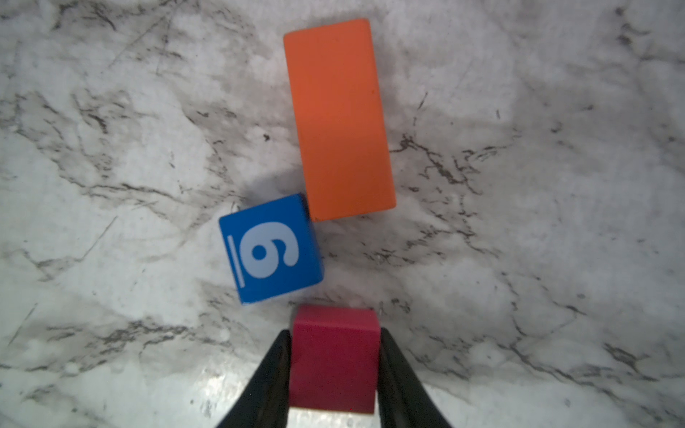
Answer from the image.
<question>what is distance of pixel 485,41 to the camera
[A] 9.3 centimeters
[B] 33.2 centimeters
[C] 4.9 centimeters
[D] 17.6 centimeters</question>
<answer>A</answer>
<question>Straight-line distance, the orange brick at pixel 339,117 to the dark red cube at pixel 335,368?
[A] 8.0 centimeters
[B] 5.5 centimeters</question>
<answer>A</answer>
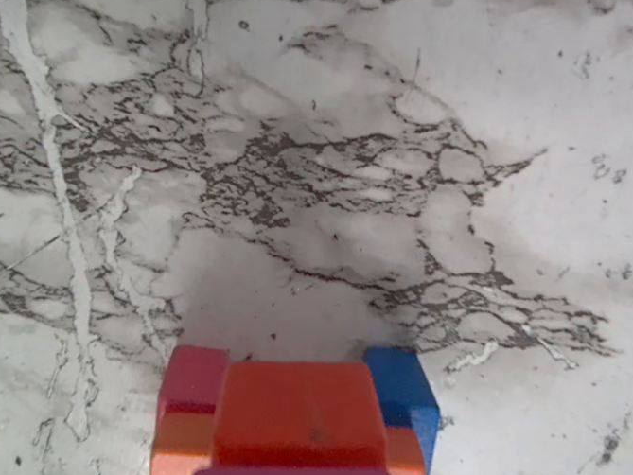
<question>what is distance of pixel 212,307 to the camera
[A] 17.9 centimeters
[B] 33.9 centimeters</question>
<answer>A</answer>
<question>Straight-line distance, pixel 238,67 to pixel 38,208?
[A] 13.0 centimeters
[B] 6.6 centimeters</question>
<answer>B</answer>
